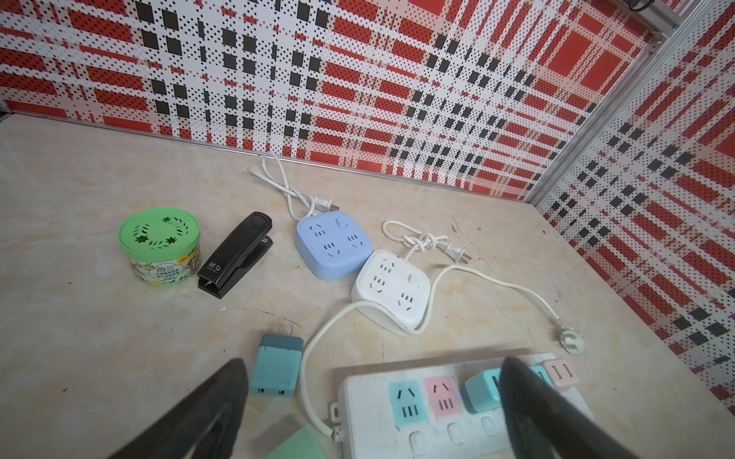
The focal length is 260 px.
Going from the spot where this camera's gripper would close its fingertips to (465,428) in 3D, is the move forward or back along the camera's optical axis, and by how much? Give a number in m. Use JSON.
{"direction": "forward", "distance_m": 0.158}

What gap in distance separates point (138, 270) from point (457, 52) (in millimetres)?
617

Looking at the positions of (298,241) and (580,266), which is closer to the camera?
(298,241)

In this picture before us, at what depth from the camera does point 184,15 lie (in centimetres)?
39.7

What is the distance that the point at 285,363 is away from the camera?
0.245 m

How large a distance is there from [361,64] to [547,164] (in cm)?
62.2

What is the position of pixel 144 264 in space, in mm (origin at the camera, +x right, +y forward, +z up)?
(-227, 255, -35)

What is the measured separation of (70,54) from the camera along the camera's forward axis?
0.392 metres

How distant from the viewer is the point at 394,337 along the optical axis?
330 millimetres

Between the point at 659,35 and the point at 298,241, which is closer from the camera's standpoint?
the point at 298,241

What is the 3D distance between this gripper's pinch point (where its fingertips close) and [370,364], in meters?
0.226

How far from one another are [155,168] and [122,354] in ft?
0.918

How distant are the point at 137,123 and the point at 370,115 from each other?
444 mm

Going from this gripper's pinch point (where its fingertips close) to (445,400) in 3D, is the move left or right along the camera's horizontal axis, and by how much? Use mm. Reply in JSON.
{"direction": "right", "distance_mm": 74}

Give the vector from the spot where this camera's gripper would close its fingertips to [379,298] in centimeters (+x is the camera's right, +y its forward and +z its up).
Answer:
(0.8, 23.3, -3.4)

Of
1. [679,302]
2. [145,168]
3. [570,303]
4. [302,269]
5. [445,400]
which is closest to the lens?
[445,400]

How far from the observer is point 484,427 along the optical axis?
0.853 feet

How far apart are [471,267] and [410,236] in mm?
137

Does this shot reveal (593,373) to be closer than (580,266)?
Yes

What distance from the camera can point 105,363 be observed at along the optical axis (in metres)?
0.224

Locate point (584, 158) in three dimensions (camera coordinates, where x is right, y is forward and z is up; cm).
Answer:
(59.7, 73.1, 18.1)

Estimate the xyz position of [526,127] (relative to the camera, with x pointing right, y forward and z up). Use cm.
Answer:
(40.5, 68.4, 24.6)

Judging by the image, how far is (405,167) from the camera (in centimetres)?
69.6

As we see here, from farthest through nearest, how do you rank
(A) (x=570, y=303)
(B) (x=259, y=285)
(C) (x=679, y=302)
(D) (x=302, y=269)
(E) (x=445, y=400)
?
(C) (x=679, y=302), (A) (x=570, y=303), (D) (x=302, y=269), (B) (x=259, y=285), (E) (x=445, y=400)

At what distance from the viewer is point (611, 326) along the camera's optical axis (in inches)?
19.40

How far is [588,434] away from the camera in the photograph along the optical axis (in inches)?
2.39

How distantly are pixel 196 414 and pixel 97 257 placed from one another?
1.089 ft
